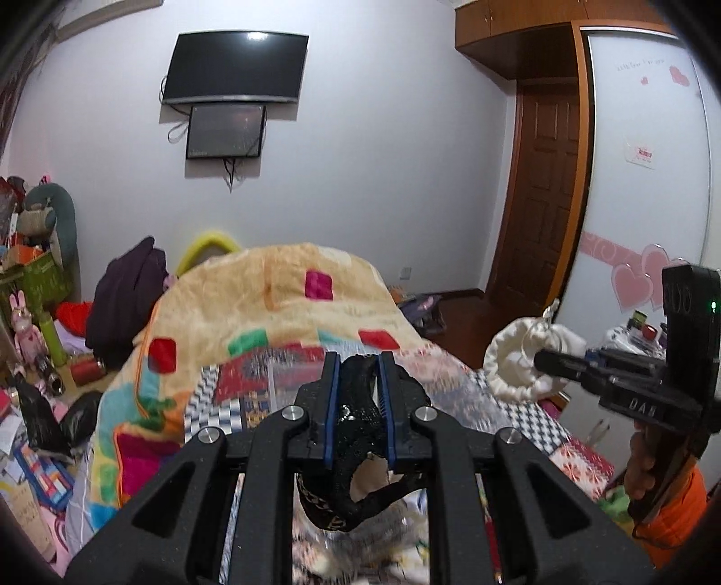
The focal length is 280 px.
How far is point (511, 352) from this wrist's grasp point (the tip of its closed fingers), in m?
0.137

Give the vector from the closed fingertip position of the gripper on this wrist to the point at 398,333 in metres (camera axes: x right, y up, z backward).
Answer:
(0.101, -0.080, -0.604)

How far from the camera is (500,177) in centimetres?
202.7

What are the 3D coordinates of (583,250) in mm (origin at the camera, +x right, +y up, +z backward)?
(1067, 190, -999)

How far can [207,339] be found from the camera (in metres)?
0.574

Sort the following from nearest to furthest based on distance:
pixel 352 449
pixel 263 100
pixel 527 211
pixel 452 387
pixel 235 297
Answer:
pixel 352 449
pixel 452 387
pixel 235 297
pixel 263 100
pixel 527 211

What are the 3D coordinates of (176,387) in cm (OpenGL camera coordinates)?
(-38.7, -20.5, -46.3)

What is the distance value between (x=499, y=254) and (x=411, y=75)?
1.599 meters

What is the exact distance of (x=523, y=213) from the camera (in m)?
1.885

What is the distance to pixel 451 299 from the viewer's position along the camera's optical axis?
7.563ft

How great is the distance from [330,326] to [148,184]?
1.297 meters

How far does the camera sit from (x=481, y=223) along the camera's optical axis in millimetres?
2134

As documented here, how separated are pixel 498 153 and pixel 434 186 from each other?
0.783 metres

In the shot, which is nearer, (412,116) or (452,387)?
(452,387)

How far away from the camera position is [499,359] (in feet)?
0.651

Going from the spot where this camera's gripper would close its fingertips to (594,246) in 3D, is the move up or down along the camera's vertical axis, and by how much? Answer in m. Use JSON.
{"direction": "up", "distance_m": 0.239}

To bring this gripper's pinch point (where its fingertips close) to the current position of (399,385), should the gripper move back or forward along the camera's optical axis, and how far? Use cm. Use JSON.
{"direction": "back", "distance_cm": 3.4}

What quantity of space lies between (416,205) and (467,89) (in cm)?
105.6

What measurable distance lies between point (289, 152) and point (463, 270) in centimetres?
166.8

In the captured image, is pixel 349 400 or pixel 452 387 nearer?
pixel 349 400

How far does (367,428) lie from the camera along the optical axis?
91 mm

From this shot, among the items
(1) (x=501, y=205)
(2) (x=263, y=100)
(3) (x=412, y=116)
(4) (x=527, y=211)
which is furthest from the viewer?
(1) (x=501, y=205)

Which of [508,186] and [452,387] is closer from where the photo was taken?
[452,387]

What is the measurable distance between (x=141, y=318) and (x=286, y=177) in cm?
109.3

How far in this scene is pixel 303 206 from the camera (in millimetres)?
1500

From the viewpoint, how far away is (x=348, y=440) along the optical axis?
89 mm

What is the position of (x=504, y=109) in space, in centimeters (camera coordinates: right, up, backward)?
(123.1, 155.9, -176.9)
